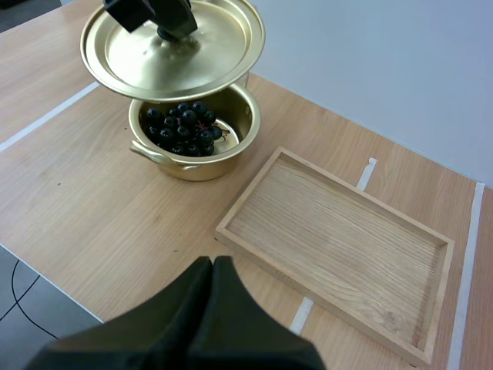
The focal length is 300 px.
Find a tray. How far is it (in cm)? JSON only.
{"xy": [331, 231], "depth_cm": 38.3}
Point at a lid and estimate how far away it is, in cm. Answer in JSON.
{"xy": [154, 62], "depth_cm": 26.5}
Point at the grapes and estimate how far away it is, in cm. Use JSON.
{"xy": [185, 128], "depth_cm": 38.2}
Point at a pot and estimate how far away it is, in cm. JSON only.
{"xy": [192, 166], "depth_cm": 34.9}
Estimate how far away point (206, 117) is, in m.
0.40
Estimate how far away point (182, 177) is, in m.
0.39
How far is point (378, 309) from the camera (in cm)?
33.6
